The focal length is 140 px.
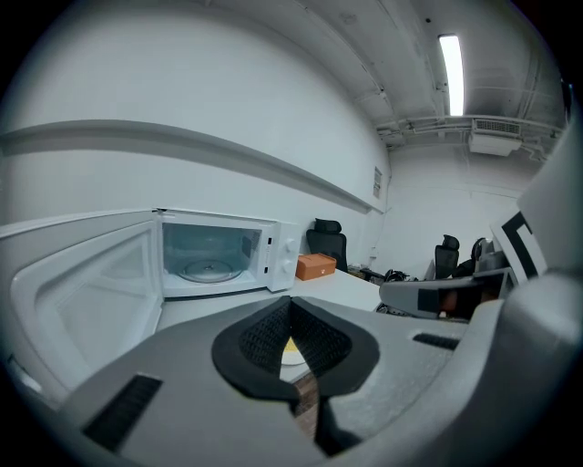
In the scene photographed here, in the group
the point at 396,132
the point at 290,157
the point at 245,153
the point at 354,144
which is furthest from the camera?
the point at 396,132

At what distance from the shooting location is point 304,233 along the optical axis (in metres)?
1.517

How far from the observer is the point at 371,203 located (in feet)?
7.244

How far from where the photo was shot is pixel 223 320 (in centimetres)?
6.6

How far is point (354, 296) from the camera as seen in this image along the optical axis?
0.505 m

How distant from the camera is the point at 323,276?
0.684 meters

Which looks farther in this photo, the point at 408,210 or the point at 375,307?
the point at 408,210

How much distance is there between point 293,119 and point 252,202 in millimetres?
839

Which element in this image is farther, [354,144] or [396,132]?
[396,132]

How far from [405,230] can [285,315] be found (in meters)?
3.317

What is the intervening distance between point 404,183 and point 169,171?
3771mm

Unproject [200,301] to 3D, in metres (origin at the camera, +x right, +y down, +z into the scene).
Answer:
(-0.263, 0.208, 0.337)

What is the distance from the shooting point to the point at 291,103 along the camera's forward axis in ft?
3.231

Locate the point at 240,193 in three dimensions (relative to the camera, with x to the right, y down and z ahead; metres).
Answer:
(-0.397, -0.294, 1.035)

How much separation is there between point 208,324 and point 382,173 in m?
3.266

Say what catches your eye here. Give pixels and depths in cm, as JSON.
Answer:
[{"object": "plate", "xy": [290, 356], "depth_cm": 22.4}]

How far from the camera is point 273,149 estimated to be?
0.987m

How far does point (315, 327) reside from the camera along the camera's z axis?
0.247ft
